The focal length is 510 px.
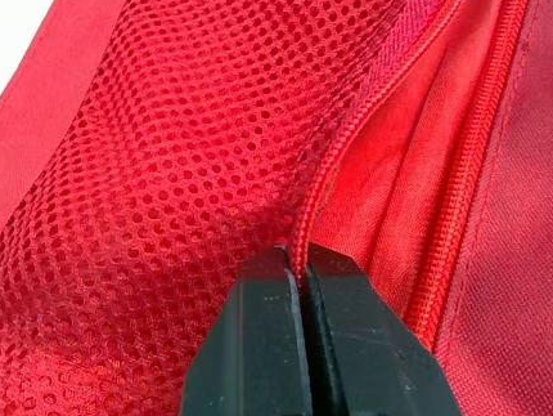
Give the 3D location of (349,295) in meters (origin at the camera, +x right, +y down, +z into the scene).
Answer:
(0.010, 0.012, 0.071)

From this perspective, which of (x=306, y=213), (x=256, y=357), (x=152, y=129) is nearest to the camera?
(x=256, y=357)

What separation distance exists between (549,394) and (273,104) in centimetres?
7.8

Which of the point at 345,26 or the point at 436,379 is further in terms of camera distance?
the point at 345,26

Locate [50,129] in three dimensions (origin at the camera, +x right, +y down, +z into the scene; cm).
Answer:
(-6.2, -2.1, 13.4)

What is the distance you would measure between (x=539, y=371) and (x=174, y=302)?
67 millimetres

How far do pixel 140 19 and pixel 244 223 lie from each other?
0.071m

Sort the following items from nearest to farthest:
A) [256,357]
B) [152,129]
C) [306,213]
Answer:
[256,357], [306,213], [152,129]

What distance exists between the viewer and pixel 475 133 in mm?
109

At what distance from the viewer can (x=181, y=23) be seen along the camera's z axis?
0.132 metres

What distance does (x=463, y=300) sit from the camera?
95 mm

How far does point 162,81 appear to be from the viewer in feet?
0.407

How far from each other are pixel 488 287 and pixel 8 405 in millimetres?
92

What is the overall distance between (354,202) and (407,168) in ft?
0.045

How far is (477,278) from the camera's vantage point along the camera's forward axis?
0.097 m

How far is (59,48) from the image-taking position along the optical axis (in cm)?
15.7

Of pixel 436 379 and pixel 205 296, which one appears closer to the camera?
pixel 436 379

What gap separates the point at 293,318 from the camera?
6.7 cm

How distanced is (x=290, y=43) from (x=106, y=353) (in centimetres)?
8.3

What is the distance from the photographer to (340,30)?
124 mm

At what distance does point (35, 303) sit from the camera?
10.0 centimetres

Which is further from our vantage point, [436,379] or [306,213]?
[306,213]

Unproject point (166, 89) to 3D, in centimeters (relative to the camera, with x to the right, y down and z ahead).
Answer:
(-2.7, -2.9, 12.2)
